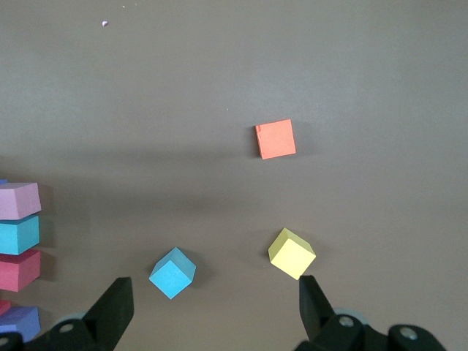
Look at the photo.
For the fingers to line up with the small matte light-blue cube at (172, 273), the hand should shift 10.5 cm left.
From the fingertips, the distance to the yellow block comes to 38.8 cm.
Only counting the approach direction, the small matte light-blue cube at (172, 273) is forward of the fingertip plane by 35.7 cm.
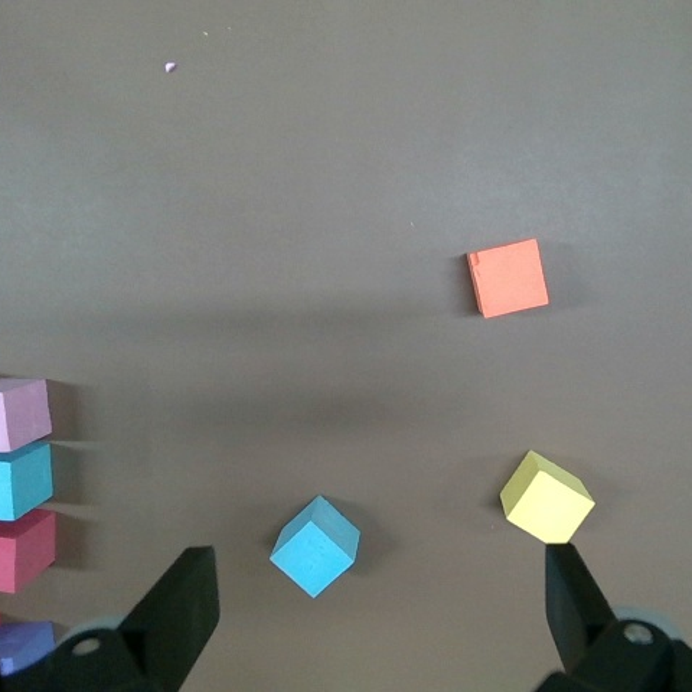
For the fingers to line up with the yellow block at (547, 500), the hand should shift 13.5 cm right.
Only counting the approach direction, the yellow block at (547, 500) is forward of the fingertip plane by 35.2 cm.
